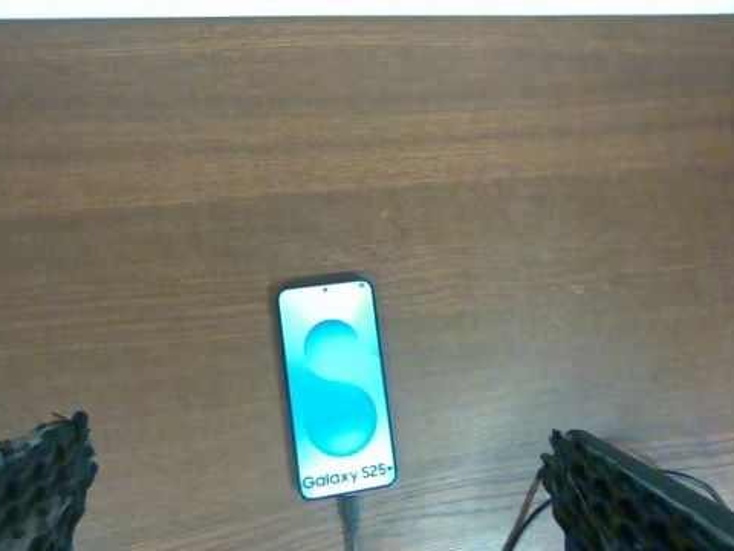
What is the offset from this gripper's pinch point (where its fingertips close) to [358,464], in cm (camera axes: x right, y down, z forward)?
(0.2, 10.8, 27.8)

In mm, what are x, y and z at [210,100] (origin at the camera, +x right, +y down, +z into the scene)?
(-123, -137, 380)

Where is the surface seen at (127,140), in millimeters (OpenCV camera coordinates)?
(-181, -102, 361)

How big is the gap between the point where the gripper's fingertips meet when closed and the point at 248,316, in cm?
28.9

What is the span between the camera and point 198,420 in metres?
0.355

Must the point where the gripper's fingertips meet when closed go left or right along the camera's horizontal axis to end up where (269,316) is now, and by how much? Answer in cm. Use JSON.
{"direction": "left", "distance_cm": 6.6}

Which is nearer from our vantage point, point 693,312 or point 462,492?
point 462,492

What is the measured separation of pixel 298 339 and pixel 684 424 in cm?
35.4

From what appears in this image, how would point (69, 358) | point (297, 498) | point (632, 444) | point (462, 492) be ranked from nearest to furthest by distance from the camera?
1. point (69, 358)
2. point (297, 498)
3. point (462, 492)
4. point (632, 444)

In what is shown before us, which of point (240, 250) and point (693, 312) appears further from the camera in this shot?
point (693, 312)

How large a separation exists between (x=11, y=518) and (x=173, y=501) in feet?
1.030

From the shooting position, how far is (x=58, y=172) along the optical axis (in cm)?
34.7

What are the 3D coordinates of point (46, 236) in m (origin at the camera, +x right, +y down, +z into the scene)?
(-0.232, -0.028, 0.341)

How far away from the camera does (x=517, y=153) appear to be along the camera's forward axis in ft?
1.457

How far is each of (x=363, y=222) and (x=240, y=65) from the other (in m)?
0.159

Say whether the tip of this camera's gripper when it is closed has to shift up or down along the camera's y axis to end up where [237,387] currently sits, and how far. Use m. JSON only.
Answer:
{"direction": "down", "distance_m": 0.050}

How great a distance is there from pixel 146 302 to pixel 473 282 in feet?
0.852

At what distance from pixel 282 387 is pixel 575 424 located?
251 mm

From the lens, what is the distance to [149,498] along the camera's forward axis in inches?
13.44

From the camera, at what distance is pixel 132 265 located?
354mm

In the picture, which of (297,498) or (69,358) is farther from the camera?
(297,498)

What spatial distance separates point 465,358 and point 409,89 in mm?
230

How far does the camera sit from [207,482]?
353 millimetres

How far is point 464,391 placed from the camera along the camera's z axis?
41.0 centimetres

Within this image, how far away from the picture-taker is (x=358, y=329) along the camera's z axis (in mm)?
381

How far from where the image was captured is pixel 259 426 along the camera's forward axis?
366mm

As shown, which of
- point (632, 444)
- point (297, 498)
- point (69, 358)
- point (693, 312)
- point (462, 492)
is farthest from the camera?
point (693, 312)
